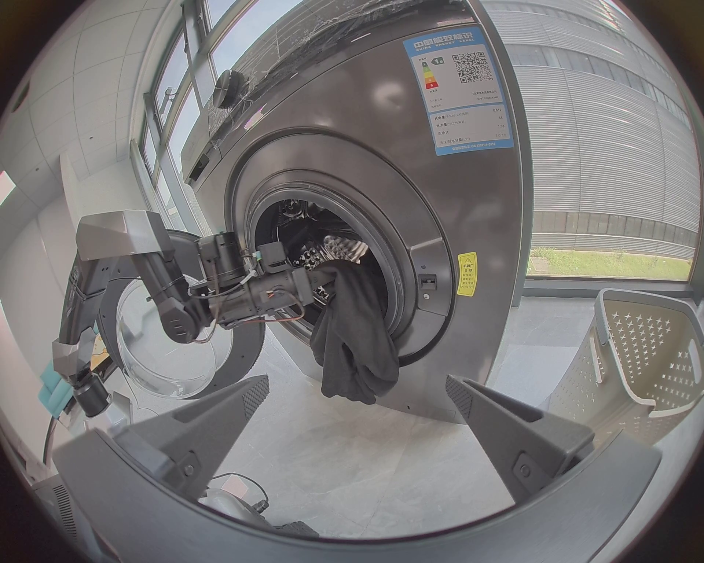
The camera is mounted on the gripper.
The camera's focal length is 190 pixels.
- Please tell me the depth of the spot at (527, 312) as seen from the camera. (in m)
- about 0.591 metres
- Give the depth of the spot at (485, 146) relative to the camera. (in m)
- about 0.111 metres
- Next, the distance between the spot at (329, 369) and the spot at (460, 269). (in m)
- about 0.280 metres
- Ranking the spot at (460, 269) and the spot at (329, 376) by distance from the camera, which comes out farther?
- the spot at (329, 376)
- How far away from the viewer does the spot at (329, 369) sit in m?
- about 0.335 metres
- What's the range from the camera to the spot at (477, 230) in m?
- about 0.153 metres
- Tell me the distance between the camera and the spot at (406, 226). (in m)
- about 0.191 metres
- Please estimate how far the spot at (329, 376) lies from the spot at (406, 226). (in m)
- about 0.300 metres
